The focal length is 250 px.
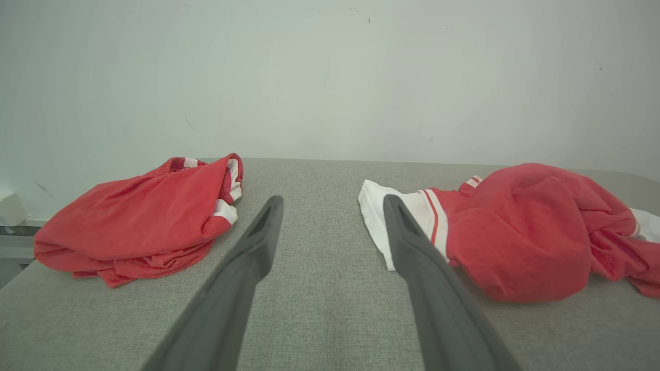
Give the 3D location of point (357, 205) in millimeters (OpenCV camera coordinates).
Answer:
(33, 12, 324)

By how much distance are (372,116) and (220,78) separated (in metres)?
0.352

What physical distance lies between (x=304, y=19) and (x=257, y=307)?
0.536 meters

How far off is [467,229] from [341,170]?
0.783 ft

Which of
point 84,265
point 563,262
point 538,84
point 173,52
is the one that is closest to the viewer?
point 563,262

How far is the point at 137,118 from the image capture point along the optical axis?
0.571 metres

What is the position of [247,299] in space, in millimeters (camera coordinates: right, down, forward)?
(-26, 31, 75)

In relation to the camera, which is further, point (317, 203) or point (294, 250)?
point (317, 203)

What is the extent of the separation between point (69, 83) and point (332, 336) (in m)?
0.780

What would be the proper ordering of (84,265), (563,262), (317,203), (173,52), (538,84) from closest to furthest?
1. (563,262)
2. (84,265)
3. (317,203)
4. (173,52)
5. (538,84)

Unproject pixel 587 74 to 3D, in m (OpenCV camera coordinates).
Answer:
(0.603, -0.288, 0.553)

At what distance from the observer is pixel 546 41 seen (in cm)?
51.9

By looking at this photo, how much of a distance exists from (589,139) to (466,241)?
2.399 feet

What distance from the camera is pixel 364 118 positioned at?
0.593 m

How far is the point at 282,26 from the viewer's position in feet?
1.631

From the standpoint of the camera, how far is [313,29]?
0.502 metres

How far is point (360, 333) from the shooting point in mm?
191

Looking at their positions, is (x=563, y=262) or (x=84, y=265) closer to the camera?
(x=563, y=262)

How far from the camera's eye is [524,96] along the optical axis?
0.576m

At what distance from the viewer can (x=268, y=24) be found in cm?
49.6

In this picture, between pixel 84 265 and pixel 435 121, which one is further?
pixel 435 121

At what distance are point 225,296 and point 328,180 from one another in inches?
12.79

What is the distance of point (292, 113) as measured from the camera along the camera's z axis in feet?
1.903
